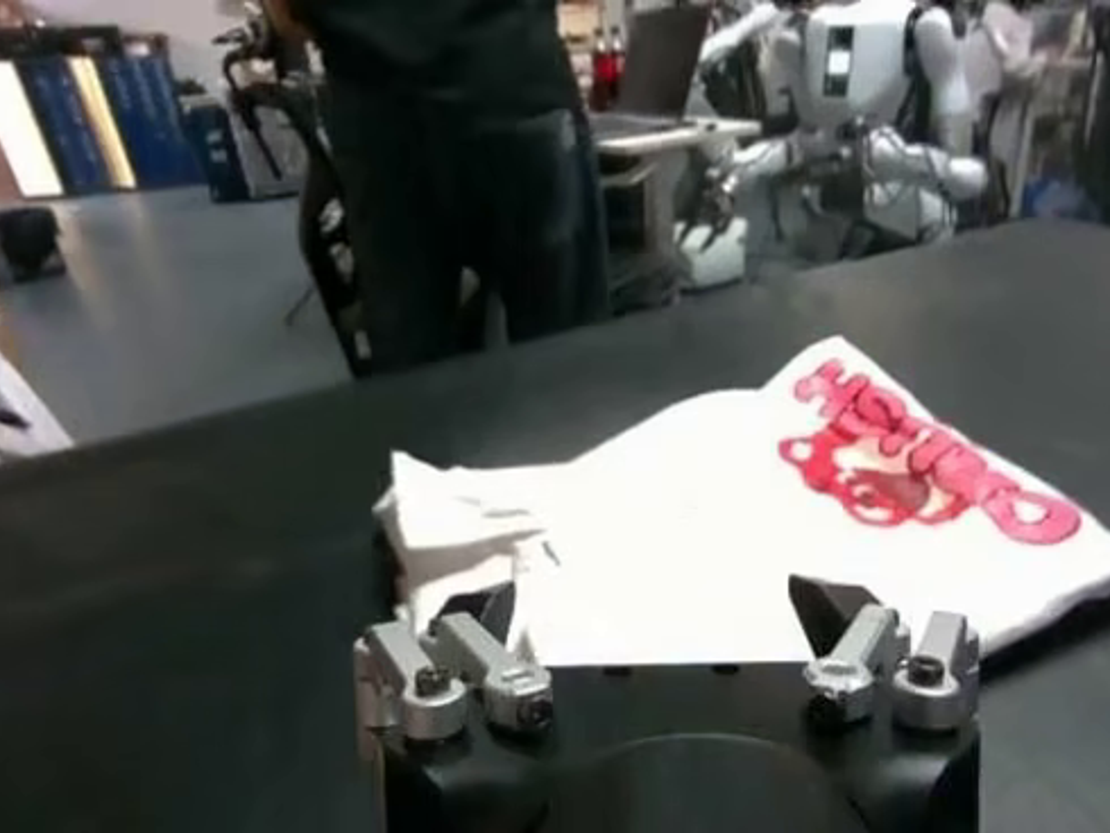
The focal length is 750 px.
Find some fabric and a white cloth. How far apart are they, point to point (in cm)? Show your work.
Fabric: at (472, 191), depth ≈ 102.8 cm
White cloth: at (649, 539), depth ≈ 30.8 cm
Offset in the image plane ≈ 42.7 cm
Depth offset = 102.8 - 30.8 = 72.0 cm
Straight-line distance = √(offset in the image plane² + depth offset²) = √(42.7² + 72.0²) = 83.7 cm
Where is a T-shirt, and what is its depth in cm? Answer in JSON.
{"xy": [476, 53], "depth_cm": 93.0}
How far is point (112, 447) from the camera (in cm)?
47.5
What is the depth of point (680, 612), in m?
0.273
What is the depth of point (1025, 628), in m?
0.264
